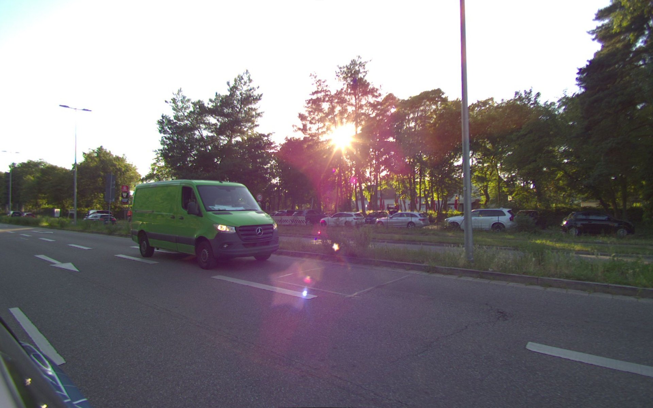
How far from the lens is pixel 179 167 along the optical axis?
1256 inches

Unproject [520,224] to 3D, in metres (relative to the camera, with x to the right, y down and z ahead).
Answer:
(12.95, 1.36, 22.06)

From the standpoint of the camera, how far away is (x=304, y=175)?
51392 millimetres

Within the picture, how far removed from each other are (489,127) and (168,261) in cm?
4326

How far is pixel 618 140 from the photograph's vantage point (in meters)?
17.9

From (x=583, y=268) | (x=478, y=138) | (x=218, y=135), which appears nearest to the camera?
(x=583, y=268)

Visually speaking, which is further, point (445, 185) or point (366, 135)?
point (366, 135)

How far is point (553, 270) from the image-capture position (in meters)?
6.52

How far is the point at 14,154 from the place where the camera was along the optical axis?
5024cm

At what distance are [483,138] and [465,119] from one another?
3577cm

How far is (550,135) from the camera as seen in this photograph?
29.8 m

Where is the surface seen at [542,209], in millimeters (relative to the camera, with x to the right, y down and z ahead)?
(20953, 663, 32123)

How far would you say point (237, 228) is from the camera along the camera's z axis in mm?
8917

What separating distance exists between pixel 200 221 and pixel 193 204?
86.7 inches

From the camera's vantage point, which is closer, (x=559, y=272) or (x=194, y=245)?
(x=559, y=272)

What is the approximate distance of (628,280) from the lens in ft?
18.4

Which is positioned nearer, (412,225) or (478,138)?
(412,225)

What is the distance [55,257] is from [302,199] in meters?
43.3

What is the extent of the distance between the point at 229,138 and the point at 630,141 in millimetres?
30426

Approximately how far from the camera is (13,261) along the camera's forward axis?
10444mm

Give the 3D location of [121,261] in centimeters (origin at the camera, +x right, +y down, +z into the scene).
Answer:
(-592, 170, 1003)

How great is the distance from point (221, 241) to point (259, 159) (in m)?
26.8

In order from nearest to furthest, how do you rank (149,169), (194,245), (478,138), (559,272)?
(559,272) → (194,245) → (478,138) → (149,169)
